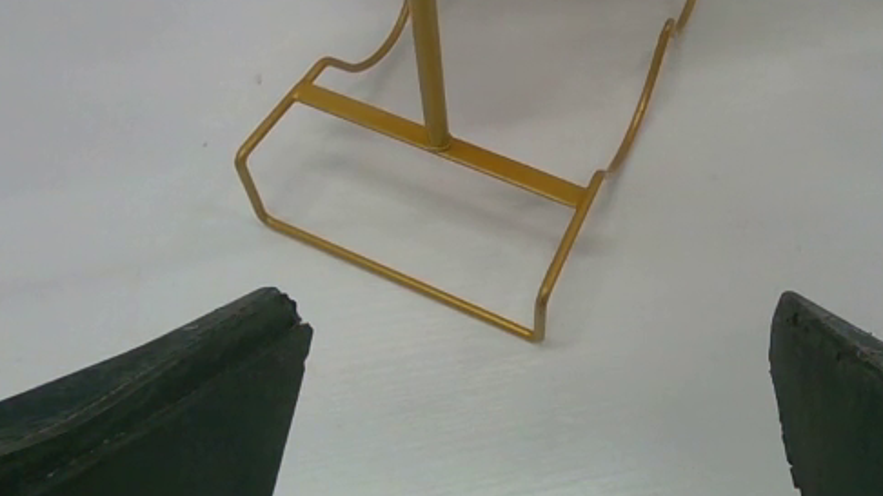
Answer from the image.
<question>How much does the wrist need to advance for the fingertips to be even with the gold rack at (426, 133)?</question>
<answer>around 0.168 meters</answer>
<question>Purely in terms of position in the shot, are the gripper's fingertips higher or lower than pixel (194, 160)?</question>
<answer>lower</answer>
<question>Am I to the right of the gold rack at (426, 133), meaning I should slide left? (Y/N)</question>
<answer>Y</answer>
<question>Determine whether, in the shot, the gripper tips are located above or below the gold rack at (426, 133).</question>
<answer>below</answer>
